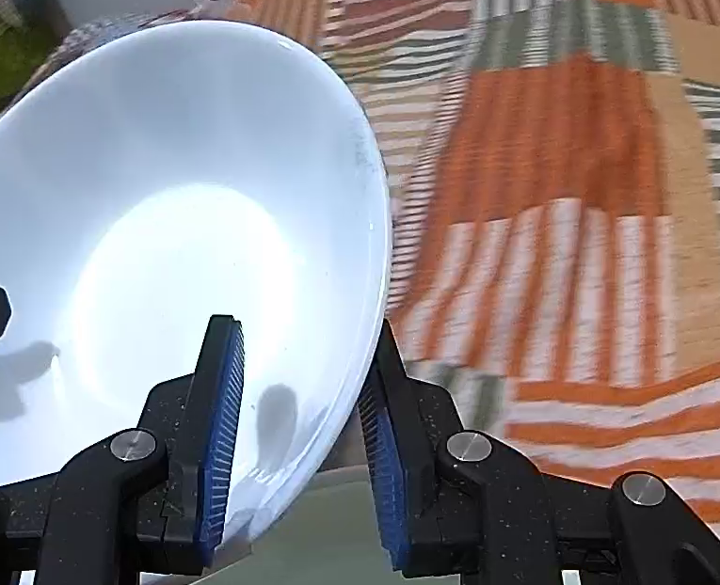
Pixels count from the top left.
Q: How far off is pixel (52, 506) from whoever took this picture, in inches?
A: 2.5 in
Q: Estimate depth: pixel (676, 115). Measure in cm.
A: 35.9 cm
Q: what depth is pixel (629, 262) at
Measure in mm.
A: 313 mm
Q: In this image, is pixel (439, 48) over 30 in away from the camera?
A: no
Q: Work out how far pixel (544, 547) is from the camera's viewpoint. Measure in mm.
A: 64 mm
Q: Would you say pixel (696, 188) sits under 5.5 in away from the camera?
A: no
